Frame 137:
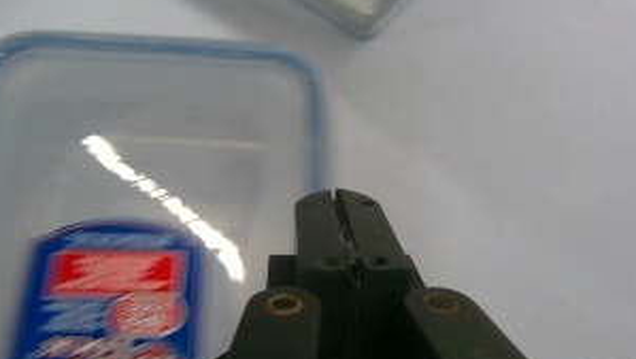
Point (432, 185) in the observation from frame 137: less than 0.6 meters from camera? Yes
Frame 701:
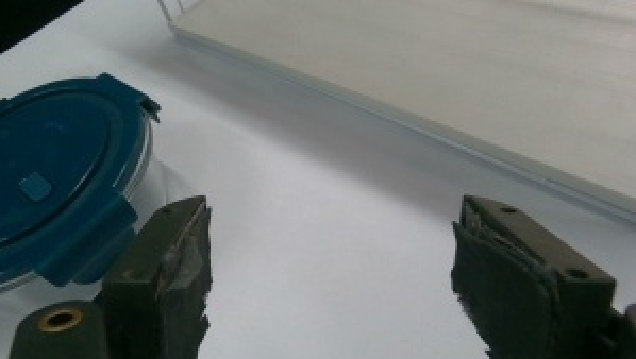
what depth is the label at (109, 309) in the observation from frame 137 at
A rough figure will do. 0.19 meters
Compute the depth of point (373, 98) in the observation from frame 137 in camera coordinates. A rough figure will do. 0.25 meters
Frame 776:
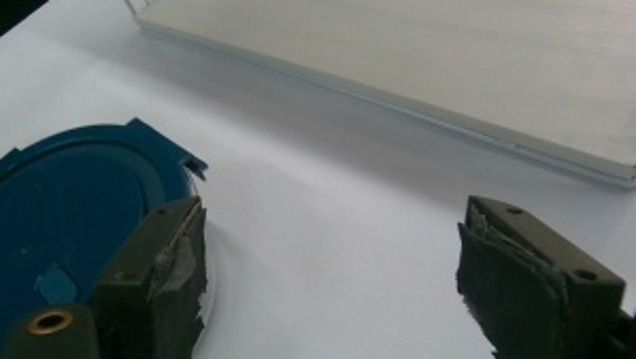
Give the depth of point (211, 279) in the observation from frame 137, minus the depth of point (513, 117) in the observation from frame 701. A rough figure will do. -0.06 meters
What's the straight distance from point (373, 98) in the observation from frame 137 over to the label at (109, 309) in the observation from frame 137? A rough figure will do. 0.17 meters
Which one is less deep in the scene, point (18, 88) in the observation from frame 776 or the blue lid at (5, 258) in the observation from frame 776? The blue lid at (5, 258) in the observation from frame 776
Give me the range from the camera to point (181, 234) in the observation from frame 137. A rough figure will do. 0.21 meters
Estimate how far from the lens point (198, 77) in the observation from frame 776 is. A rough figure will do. 0.35 meters
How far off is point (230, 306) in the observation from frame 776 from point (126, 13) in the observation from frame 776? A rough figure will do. 0.34 meters
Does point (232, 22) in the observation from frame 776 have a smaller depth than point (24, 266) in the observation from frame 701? No
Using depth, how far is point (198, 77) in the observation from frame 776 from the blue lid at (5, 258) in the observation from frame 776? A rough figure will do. 0.20 meters
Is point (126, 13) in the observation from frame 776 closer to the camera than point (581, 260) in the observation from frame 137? No
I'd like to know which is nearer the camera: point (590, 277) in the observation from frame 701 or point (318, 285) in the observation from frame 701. Point (590, 277) in the observation from frame 701
